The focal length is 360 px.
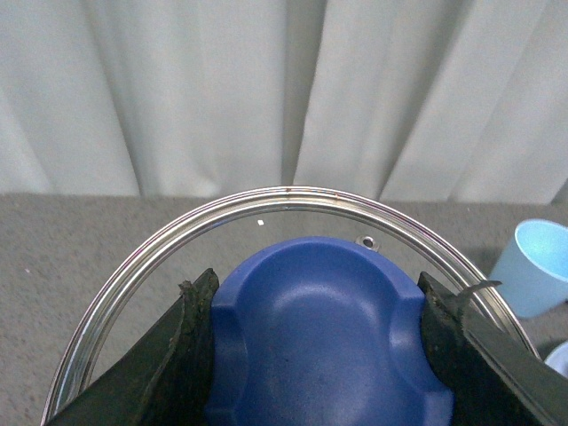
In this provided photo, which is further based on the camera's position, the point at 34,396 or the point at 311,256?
the point at 34,396

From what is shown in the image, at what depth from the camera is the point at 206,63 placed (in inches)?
13.38

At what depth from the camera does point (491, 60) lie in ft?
1.094

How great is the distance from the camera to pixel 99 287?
0.351 m

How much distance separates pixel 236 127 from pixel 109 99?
131 mm

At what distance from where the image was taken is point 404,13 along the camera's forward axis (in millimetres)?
319

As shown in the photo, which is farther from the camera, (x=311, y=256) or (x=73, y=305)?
(x=73, y=305)

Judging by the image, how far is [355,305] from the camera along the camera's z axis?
92 mm

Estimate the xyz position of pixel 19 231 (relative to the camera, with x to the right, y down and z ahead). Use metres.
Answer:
(-0.294, 0.013, 0.392)

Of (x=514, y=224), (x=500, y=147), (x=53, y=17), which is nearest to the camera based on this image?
(x=53, y=17)

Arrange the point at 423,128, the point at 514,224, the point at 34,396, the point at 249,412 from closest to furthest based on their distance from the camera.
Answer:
the point at 249,412 → the point at 34,396 → the point at 423,128 → the point at 514,224

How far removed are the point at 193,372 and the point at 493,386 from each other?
57mm

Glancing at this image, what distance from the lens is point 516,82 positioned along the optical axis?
363 mm

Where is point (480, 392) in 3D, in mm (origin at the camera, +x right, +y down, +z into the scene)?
(37, 32, 66)

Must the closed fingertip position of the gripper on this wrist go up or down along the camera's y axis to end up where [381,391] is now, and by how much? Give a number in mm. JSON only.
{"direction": "down", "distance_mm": 21}

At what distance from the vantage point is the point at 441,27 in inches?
13.25

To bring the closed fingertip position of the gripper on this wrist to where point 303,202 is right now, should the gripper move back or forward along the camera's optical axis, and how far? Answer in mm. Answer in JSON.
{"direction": "forward", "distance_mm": 59}

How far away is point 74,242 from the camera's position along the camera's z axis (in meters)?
0.387

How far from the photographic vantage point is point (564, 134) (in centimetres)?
41.9

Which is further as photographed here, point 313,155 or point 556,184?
point 556,184

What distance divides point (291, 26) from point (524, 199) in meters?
0.403

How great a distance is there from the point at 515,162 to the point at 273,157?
1.012 feet

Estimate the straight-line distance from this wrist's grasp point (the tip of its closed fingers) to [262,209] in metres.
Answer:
0.065

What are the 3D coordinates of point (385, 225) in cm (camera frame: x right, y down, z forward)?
(4.6, 0.3, 15.8)

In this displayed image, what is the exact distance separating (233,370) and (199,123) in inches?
13.84

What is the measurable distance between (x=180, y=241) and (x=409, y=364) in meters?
0.101

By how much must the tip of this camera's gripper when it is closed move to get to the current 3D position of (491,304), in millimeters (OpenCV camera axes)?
(71, 15, 36)
